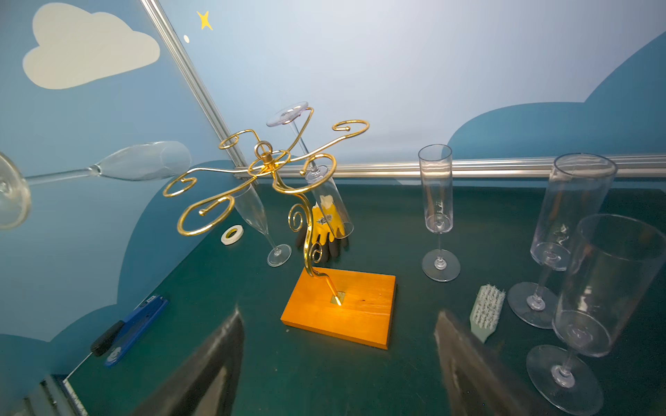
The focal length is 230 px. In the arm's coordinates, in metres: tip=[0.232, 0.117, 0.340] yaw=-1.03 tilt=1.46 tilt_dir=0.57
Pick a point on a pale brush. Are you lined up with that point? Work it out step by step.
Pale brush: at (486, 309)
Where the gripper would land if lowered straight down: below the image
Offset right in the image ≈ 0.162 m
Offset up in the image ≈ 0.159 m
Image right, in the arm's axes = (cos(yaw), sin(yaw)) = (cos(-1.03), sin(-1.03)) = (0.515, -0.857)
Image up, in the arm's axes = (-sin(yaw), cos(yaw)) = (0.857, 0.515)
Move = offset right * image right + offset up * image up = 0.162 * (0.515, -0.857) + 0.159 * (0.857, 0.515) = (0.220, -0.057) m
Goal = tip + move = (0.232, 0.117) + (0.220, -0.057) = (0.452, 0.060) m
Distance to move = sqrt(0.220^2 + (-0.057)^2) = 0.227 m
Lined up (within 0.02 m)? 0.227 >= 0.02, so no
